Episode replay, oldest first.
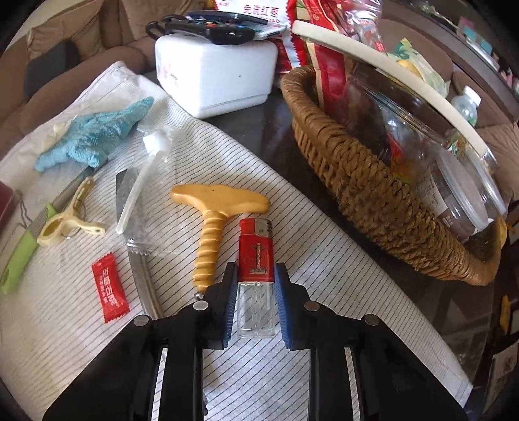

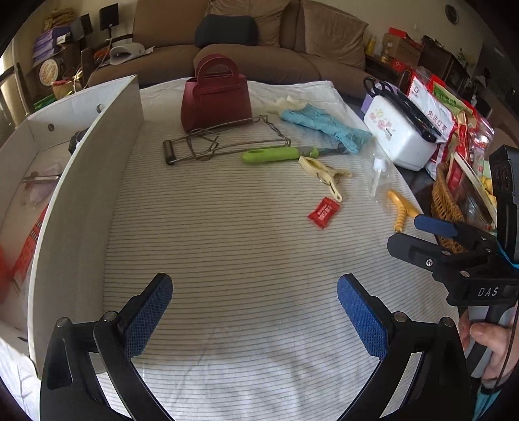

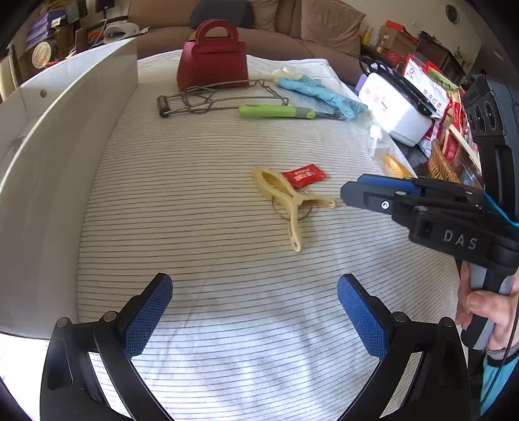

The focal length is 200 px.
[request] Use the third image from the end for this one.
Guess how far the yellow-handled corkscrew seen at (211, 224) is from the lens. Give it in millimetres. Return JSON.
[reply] {"estimate_mm": 138}
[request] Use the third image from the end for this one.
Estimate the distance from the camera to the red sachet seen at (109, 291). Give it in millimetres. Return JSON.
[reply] {"estimate_mm": 104}
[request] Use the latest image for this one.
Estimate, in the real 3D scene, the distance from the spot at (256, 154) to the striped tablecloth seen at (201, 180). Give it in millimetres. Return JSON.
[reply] {"estimate_mm": 71}
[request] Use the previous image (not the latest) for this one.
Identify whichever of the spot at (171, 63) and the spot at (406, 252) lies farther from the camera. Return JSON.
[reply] {"estimate": "spot at (171, 63)"}
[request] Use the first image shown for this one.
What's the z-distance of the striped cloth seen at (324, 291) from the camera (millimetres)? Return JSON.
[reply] {"estimate_mm": 131}
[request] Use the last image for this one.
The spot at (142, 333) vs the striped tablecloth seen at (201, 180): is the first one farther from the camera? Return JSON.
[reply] {"estimate": false}
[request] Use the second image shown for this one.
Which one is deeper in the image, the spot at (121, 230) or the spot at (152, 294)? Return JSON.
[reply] {"estimate": "spot at (121, 230)"}
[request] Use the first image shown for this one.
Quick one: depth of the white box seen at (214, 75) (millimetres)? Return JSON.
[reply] {"estimate_mm": 172}
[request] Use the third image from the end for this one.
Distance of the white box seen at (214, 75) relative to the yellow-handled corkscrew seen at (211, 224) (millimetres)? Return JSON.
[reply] {"estimate_mm": 160}
